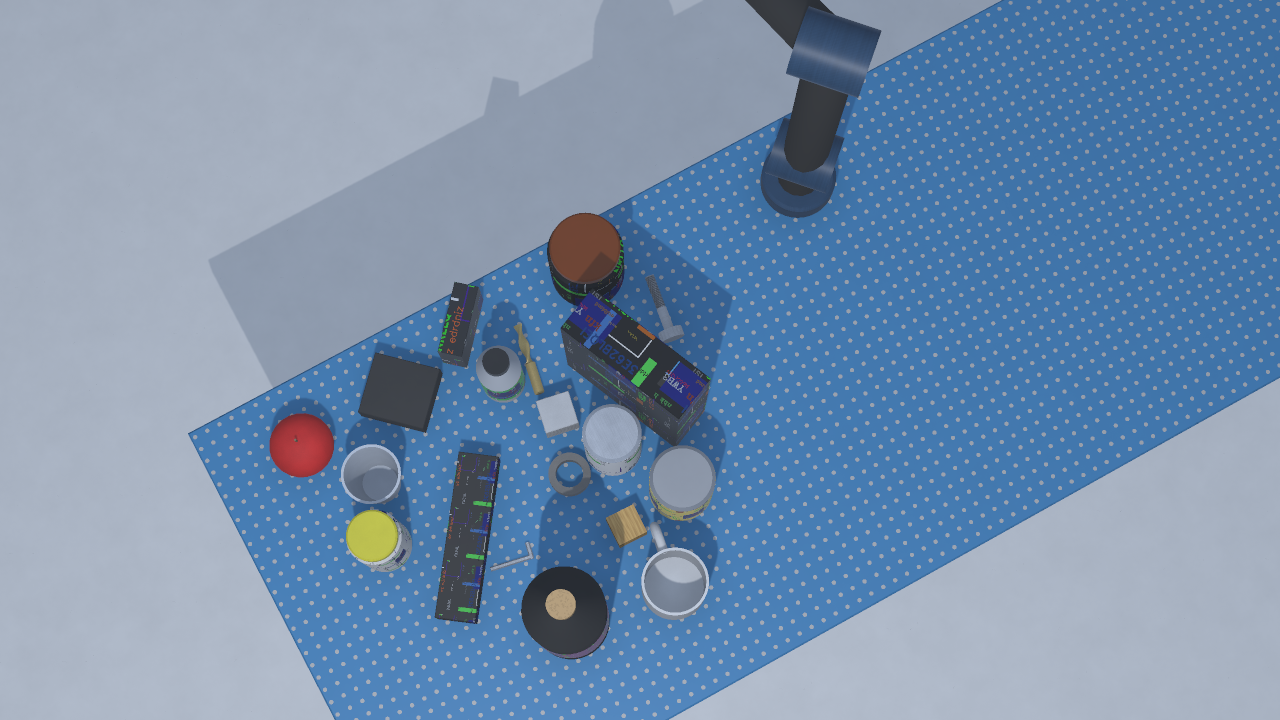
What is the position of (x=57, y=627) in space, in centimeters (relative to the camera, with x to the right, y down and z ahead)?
(-87.5, 40.2, 298.1)

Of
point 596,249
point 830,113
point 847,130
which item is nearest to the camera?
point 830,113

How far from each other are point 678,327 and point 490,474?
278mm

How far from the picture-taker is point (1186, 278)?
234.9cm

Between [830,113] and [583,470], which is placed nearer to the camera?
[830,113]

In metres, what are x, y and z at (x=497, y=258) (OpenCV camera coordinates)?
(-0.222, -0.158, 3.084)

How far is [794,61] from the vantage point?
1.862 m

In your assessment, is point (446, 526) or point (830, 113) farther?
point (446, 526)

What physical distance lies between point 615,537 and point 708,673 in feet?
0.619

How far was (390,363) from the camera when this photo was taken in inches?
90.45

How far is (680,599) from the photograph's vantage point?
227.7 cm

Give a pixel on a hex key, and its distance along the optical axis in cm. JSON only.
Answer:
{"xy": [515, 561], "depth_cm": 228.4}

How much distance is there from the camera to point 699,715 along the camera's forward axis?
9.700 ft

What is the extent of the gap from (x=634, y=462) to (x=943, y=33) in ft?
2.129

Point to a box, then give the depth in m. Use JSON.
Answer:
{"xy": [467, 538], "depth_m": 2.256}

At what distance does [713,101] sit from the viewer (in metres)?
3.130

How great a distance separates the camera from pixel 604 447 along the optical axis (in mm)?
2190

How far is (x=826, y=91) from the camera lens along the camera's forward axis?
192.1 cm

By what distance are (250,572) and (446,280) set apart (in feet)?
1.758
